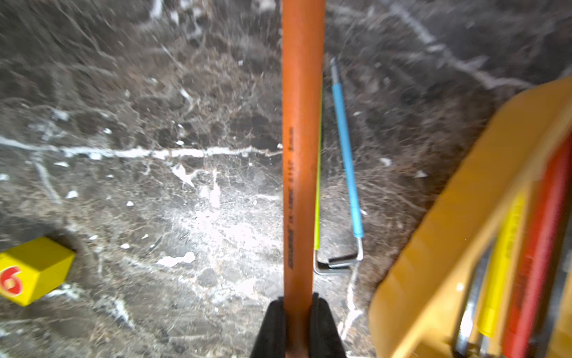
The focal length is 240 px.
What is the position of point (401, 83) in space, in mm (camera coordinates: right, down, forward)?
(82, -63, 163)

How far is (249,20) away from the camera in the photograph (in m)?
0.16

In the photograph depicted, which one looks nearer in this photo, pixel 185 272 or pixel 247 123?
pixel 247 123

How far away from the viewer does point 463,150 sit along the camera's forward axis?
0.17m

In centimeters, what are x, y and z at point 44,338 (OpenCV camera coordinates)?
(-21.2, 13.0, 22.1)

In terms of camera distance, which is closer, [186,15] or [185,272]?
[186,15]

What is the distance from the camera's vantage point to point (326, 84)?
0.541 feet

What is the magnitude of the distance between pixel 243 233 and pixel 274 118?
8.6 cm

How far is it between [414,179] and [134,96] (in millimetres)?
215

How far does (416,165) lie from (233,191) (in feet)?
0.45

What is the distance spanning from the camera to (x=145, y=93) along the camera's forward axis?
176 mm

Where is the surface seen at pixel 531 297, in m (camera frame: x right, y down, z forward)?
(0.183, 0.081, 0.172)

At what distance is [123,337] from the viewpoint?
0.707 ft

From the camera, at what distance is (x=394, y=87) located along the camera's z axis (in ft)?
0.54

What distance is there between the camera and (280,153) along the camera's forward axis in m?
0.18

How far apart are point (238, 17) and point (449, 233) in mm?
190

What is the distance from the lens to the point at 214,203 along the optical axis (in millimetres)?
187

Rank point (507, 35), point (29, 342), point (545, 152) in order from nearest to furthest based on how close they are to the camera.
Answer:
point (545, 152), point (507, 35), point (29, 342)

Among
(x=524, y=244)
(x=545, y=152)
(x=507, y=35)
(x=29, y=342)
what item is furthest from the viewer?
(x=29, y=342)

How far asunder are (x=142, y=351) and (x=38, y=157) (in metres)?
0.17

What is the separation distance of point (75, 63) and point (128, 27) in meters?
0.05

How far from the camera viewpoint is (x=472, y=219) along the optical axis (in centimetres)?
12.9

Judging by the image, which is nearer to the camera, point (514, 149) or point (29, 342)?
point (514, 149)
